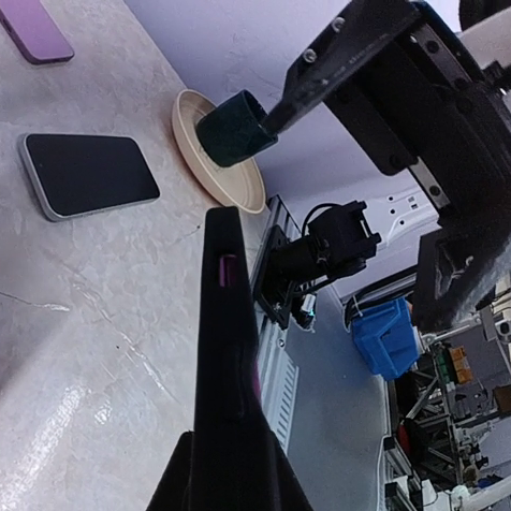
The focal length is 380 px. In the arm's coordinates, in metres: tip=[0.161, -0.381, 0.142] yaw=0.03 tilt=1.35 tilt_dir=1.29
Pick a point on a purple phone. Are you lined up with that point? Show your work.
Purple phone: pixel (28, 22)
Where the gripper would land if lowered vertically: (15, 467)
Error right in the image ≈ -0.151 m, after correcting for the viewing angle (in raw pixels, the point is right of the landing spot)
Error up in the image ≈ 0.341 m
Image right, in the arm's axes = (cos(yaw), sin(yaw)) = (cos(0.03), sin(0.03)) = (1.000, 0.030)
Image up, in the arm's axes = (-sin(yaw), cos(yaw)) = (-0.030, 1.000)
Move = error right × image right + error up × image up = -0.151 × (1.000, 0.030) + 0.341 × (-0.030, 1.000) = (-0.161, 0.336) m
New position = tip + move = (0.161, -0.381) + (-0.161, 0.336) = (0.000, -0.045) m
Length of the move = √((-0.161)² + 0.336²) = 0.373 m
Lined up (within 0.02 m)? 0.373 ≥ 0.02, so no
